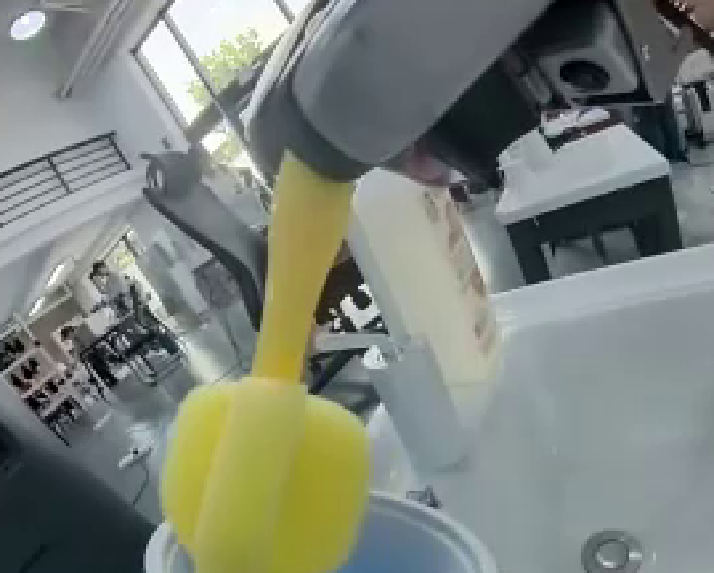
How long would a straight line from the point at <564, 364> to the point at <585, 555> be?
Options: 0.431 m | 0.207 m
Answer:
0.207 m
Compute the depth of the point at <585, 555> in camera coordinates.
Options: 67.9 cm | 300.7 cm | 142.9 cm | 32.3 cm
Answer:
32.3 cm
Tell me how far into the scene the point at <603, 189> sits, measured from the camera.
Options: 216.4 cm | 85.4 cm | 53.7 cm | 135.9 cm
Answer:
85.4 cm
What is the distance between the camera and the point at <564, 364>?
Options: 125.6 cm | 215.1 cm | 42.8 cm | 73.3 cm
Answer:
42.8 cm
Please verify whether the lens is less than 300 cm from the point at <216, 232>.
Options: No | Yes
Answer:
Yes
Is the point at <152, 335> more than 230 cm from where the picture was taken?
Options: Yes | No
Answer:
Yes
